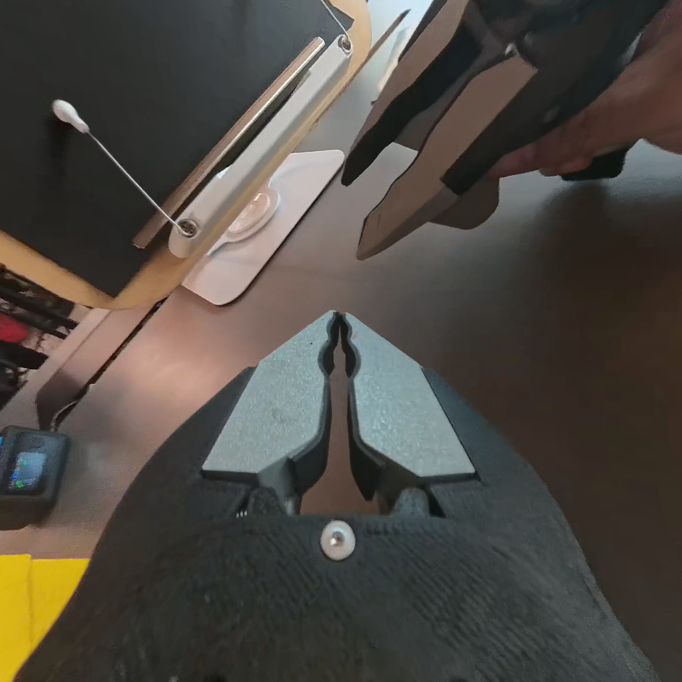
Need depth of the point at (552, 109) from the camera.
[A] 1.1cm [B] 2.3cm [C] 4.6cm [D] 9.3cm
=> D
Depth of the point at (409, 470) from the viewer?
[A] 10.4cm [B] 6.5cm
=> B
What distance is there between the point at (404, 201) and the point at (237, 55)?
[A] 12.6cm [B] 18.7cm
=> B
Which is at less depth: the point at (255, 207) or the point at (650, 52)?
[A] the point at (255, 207) [B] the point at (650, 52)
=> B
